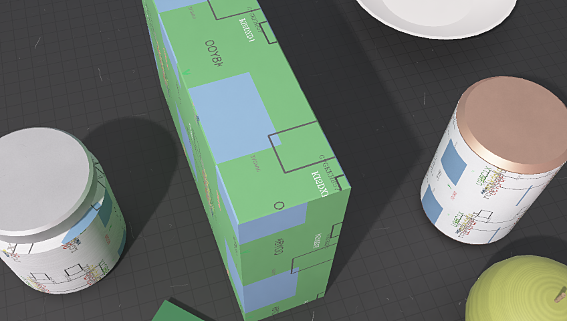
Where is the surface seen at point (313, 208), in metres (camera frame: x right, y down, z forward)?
(0.015, 0.023, 0.298)

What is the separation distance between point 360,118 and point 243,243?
236mm

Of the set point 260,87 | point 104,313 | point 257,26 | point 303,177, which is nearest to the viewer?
point 303,177

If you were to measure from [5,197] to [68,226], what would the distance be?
0.130ft

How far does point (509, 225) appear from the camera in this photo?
1.406ft

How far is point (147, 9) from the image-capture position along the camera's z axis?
0.411 meters

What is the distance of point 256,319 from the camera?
0.412 meters

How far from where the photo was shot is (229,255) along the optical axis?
376 millimetres

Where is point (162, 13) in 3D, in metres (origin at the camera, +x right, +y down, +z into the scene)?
(-0.069, -0.084, 0.350)

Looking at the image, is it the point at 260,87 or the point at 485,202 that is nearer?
the point at 260,87

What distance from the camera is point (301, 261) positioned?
13.89 inches

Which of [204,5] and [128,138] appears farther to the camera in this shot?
[128,138]

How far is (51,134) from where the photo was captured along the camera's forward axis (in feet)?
1.242

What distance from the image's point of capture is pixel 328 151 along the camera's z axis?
0.304 meters

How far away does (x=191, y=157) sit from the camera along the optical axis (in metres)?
0.431

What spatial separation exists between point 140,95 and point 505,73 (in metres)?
0.318

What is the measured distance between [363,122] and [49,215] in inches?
10.33
